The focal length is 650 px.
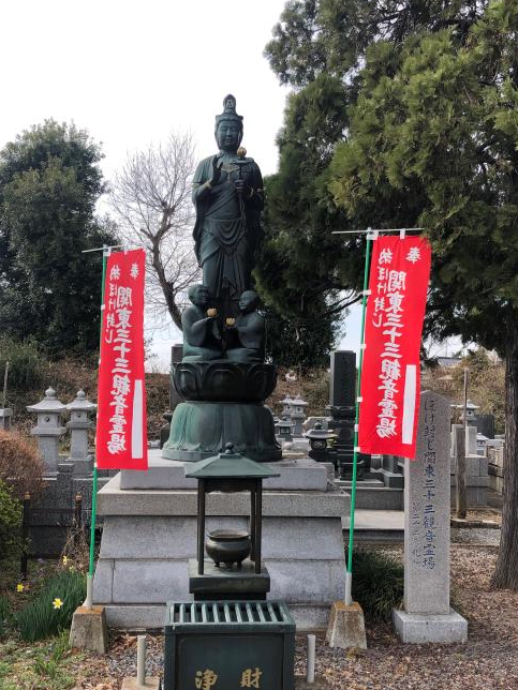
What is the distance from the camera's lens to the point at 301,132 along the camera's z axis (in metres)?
6.85

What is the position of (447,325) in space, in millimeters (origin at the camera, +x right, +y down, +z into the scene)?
(2106, -217, 7332)

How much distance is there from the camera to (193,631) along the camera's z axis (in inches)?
128

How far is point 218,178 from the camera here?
706cm

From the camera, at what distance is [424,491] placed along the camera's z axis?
17.5ft

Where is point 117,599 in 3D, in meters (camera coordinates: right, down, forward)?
(-1.16, 2.09, 5.25)

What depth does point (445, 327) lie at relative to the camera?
7428 millimetres

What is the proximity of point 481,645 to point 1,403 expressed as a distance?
15.6 meters

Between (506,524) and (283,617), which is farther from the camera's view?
(506,524)

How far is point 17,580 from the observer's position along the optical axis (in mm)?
6670

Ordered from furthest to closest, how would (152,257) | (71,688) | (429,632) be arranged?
(152,257) → (429,632) → (71,688)

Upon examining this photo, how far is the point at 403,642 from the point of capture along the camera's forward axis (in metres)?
5.04

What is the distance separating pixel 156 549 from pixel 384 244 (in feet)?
10.6

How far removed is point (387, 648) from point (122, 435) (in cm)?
274

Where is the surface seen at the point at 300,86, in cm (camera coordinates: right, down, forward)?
(46, -282, 731)

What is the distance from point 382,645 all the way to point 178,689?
2279 millimetres

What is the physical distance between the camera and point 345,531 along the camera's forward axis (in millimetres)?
8468

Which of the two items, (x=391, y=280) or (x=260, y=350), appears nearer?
(x=391, y=280)

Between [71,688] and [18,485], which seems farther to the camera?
[18,485]

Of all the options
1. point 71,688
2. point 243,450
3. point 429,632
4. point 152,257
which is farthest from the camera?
point 152,257

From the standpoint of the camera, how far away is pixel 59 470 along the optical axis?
30.1ft

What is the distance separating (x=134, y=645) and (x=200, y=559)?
1711 millimetres

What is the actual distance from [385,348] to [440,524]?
4.97 ft
